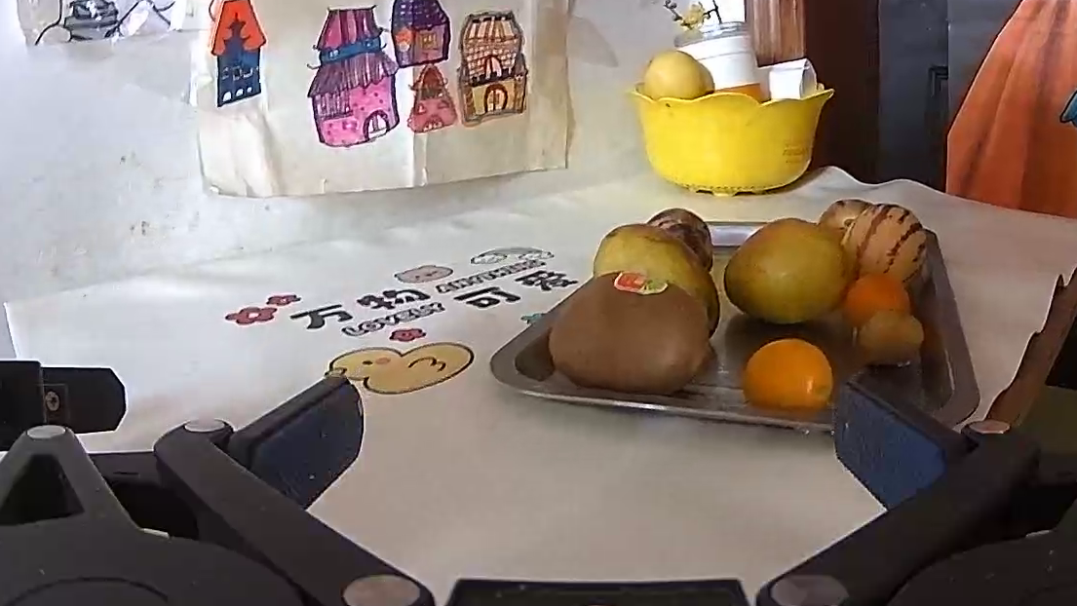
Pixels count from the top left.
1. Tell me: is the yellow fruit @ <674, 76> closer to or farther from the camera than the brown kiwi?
farther
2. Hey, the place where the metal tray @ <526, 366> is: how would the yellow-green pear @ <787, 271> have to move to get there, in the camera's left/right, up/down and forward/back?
12.5 centimeters left, 3.8 centimeters down, 4.0 centimeters back
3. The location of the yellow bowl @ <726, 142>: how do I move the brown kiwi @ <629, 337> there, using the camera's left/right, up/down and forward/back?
10.7 centimeters right, 11.1 centimeters up, 38.2 centimeters forward
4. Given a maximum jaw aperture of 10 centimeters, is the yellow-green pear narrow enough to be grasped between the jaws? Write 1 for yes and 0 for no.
1
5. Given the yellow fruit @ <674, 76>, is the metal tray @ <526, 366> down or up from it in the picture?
down
